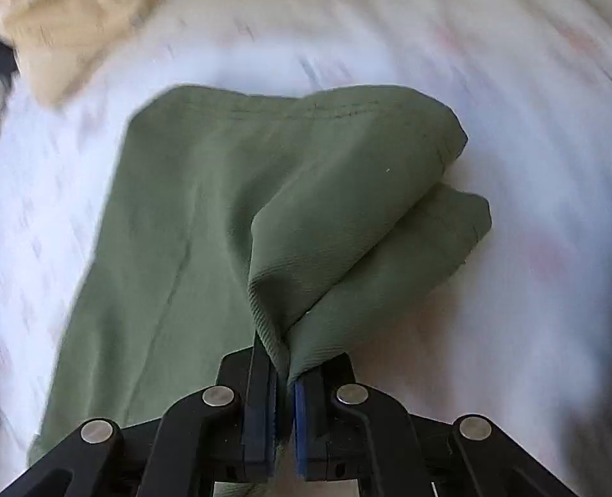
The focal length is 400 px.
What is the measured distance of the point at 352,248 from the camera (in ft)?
0.352

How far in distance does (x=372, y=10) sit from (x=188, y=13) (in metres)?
0.189

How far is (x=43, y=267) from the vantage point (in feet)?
1.121

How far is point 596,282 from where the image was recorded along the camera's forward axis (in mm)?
111

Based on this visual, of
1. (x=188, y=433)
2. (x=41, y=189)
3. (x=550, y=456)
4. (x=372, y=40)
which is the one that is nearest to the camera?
(x=188, y=433)

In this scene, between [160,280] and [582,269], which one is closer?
[582,269]

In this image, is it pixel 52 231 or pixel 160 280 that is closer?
pixel 160 280

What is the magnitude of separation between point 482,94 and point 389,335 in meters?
0.108

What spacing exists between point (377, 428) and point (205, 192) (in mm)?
146

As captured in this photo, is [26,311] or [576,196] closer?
[576,196]

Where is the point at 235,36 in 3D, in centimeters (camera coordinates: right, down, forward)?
(-4.9, -15.0, 24.9)

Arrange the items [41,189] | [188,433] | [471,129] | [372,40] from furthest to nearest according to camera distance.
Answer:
[41,189] → [372,40] → [471,129] → [188,433]

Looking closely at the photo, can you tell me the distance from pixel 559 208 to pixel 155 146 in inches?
8.19

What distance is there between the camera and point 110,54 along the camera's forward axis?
14.17 inches

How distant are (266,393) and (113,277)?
0.173 m

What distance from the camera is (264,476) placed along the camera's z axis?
6.8cm

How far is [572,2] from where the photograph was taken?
0.416 feet

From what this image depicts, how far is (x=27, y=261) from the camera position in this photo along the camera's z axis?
0.370m

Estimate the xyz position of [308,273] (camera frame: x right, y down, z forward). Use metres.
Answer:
(0.001, 0.007, 0.104)

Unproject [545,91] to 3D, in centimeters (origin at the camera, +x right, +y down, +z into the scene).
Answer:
(10.1, -6.3, 13.3)

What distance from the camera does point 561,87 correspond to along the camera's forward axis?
0.423 ft

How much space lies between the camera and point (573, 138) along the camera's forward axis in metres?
0.124

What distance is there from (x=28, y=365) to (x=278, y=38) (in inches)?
15.56
